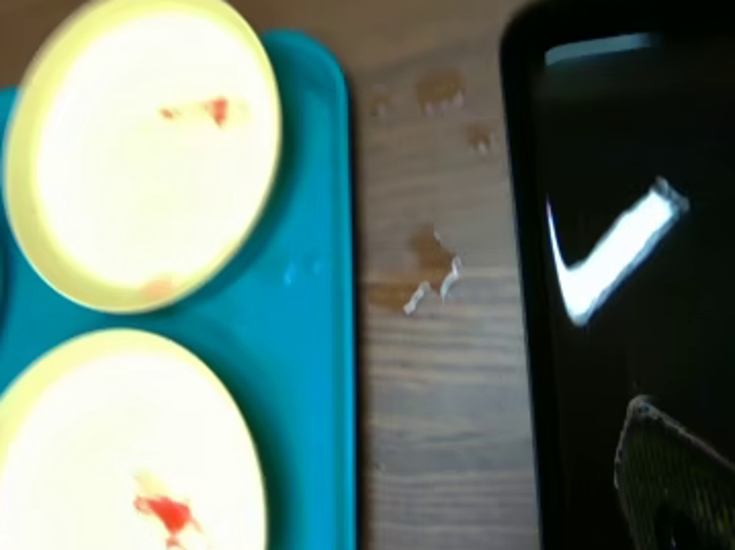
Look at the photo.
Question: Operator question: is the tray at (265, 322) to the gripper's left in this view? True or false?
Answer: true

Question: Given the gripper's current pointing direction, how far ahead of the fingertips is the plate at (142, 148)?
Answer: 286 mm

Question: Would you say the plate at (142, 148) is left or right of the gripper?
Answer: left

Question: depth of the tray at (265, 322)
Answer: 336 mm

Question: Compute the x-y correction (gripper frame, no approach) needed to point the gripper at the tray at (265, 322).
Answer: left by 17 mm, down by 130 mm

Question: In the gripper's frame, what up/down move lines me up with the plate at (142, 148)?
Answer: down by 67 mm

